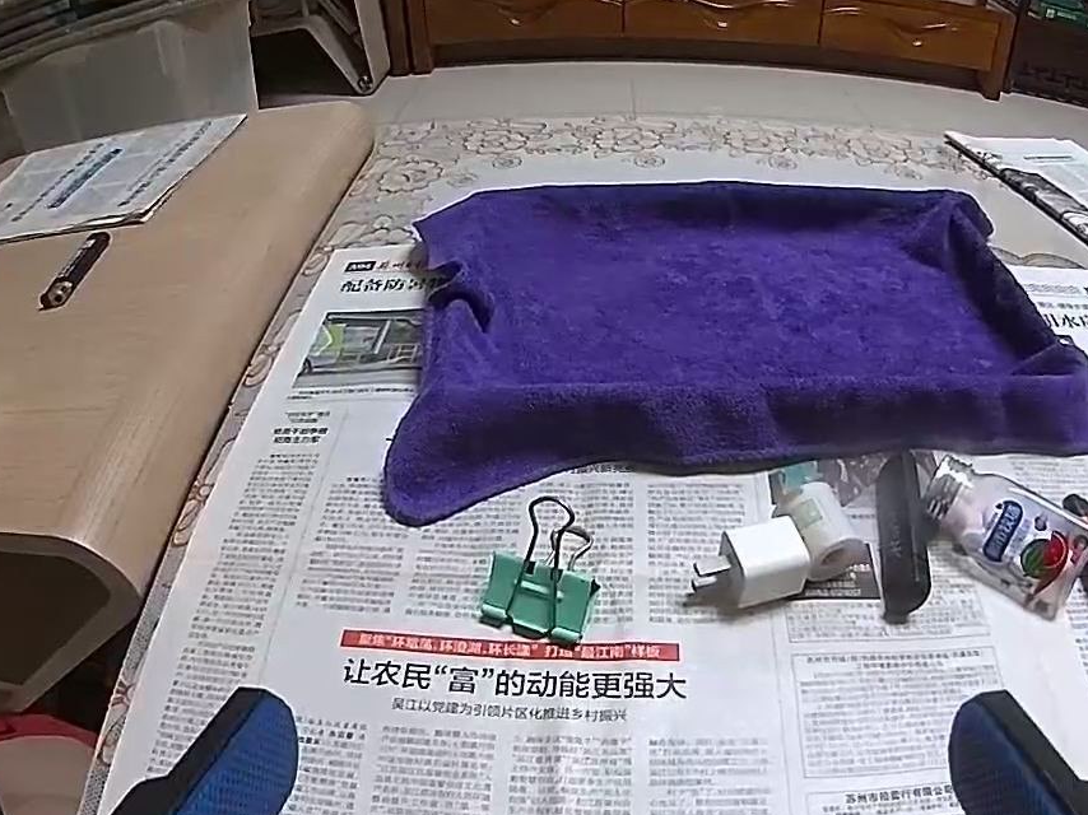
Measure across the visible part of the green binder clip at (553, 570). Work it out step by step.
Actual size ≈ 4.4 cm
Opposite edges: (498, 552), (597, 586)
Size in pixels = √((597 - 498)² + (586 - 552)²) = 105 px
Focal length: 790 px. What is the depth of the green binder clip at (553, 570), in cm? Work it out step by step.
Depth = focal length × actual size / size in pixels = 790 × 4.4 / 105 = 33.1 cm
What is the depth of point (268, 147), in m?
0.544
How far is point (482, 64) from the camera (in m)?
2.047
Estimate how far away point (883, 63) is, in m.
2.015
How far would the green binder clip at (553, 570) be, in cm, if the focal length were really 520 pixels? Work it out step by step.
Depth = focal length × actual size / size in pixels = 520 × 4.4 / 105 = 21.8 cm
